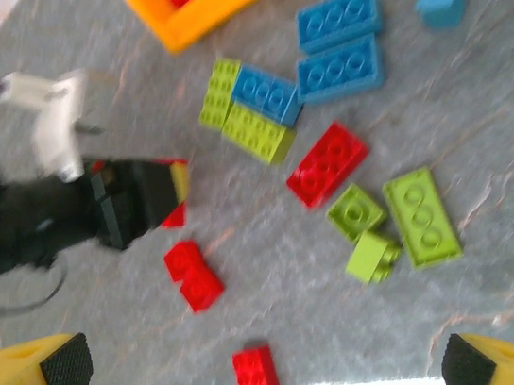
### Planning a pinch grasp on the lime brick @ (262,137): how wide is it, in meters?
0.033 m wide.

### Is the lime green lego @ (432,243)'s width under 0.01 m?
No.

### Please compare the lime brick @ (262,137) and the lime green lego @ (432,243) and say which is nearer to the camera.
It looks like the lime green lego is nearer.

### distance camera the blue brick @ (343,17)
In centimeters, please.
Around 27.9 cm.

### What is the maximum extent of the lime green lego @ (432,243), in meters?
I'd say 0.065 m.

